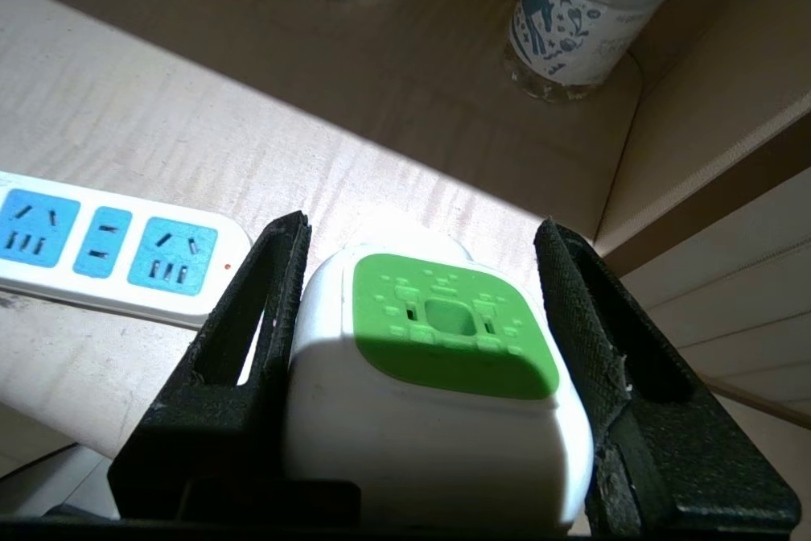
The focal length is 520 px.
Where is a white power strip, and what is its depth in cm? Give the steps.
Location: (73, 244)
Edges: (46, 296), (69, 185)
Size in the image = √((69 - 46)² + (296 - 185)²) = 113 px
True size ≈ 5.4 cm
Depth = focal length × true size / size in the image = 520 × 5.4 / 113 = 24.8 cm
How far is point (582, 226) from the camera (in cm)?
29.6
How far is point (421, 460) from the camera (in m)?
0.067
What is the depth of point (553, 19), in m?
0.267
